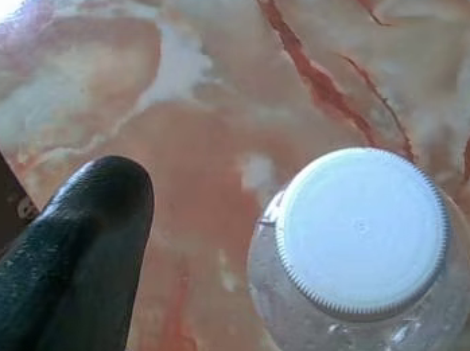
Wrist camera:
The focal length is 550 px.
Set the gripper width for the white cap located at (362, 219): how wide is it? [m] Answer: 0.028 m.
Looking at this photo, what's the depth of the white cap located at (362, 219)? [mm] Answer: 92 mm.
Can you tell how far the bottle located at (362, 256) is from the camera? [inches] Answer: 3.6 in.
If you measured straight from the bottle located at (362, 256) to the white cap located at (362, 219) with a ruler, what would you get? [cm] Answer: 0.6 cm.
